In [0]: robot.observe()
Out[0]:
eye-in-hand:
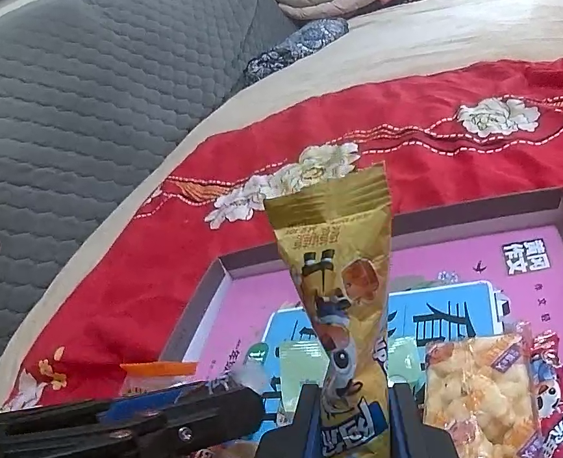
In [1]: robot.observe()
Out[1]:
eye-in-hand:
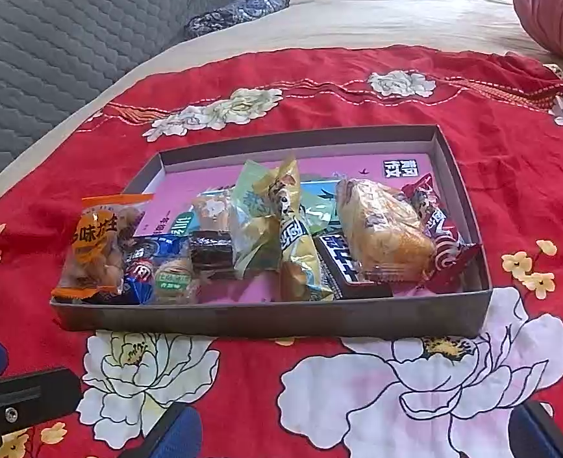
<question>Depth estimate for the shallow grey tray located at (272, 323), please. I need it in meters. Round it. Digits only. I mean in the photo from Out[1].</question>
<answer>0.23</answer>
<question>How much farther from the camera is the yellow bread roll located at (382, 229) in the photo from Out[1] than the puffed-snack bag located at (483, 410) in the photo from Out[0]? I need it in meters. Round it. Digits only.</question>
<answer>0.10</answer>
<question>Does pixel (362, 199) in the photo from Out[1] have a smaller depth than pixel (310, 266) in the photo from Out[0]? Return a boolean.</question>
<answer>false</answer>
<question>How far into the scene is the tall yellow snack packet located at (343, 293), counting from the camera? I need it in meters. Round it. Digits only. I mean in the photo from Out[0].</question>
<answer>0.09</answer>
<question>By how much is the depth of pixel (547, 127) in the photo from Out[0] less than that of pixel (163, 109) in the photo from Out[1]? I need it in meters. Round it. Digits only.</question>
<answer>0.29</answer>
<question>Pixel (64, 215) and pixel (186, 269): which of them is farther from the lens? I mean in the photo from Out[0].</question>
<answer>pixel (64, 215)</answer>
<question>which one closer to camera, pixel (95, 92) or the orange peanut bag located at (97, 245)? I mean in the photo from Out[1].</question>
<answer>orange peanut bag located at (97, 245)</answer>
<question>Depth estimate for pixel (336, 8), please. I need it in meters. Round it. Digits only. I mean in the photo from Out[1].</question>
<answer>1.19</answer>
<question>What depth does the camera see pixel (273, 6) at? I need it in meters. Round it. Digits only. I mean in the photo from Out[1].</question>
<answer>1.35</answer>
